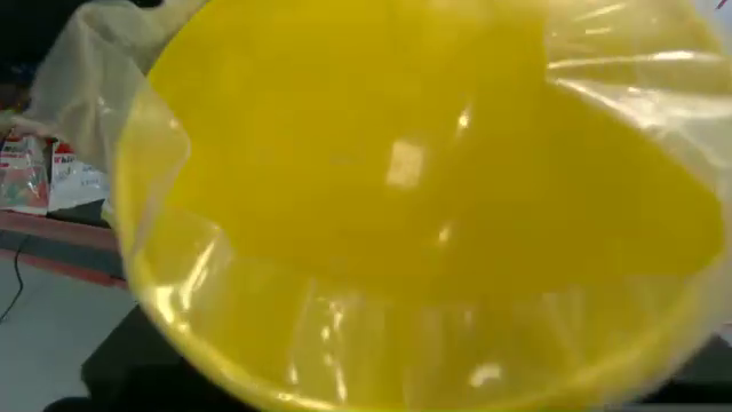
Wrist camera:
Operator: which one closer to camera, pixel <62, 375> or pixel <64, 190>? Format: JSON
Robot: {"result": "pixel <64, 190>"}
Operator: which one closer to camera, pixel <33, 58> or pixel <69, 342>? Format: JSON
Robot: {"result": "pixel <33, 58>"}
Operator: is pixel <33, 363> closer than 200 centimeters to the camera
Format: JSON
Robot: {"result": true}
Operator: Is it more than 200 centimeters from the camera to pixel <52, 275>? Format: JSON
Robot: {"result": false}
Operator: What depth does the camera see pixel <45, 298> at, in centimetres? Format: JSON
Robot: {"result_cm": 117.7}
